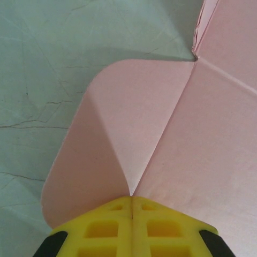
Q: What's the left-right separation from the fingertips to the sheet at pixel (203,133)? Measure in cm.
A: 3.3 cm to the right
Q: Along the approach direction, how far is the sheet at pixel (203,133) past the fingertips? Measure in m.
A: 0.018 m
